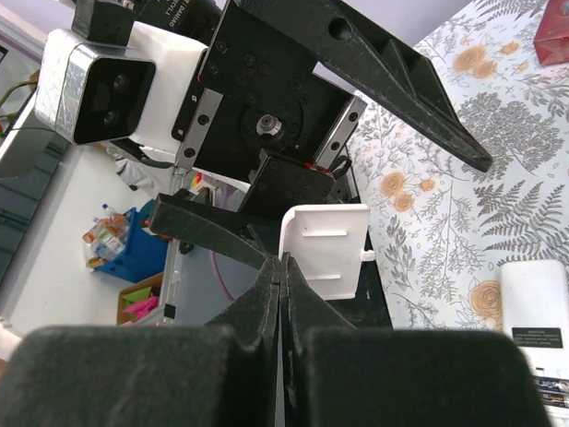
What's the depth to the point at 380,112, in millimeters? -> ~622 millimetres.
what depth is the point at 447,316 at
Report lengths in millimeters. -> ~393 millimetres.
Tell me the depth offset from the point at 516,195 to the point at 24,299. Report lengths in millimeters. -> ~1648 millimetres.
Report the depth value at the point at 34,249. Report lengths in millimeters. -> ~2157 millimetres.
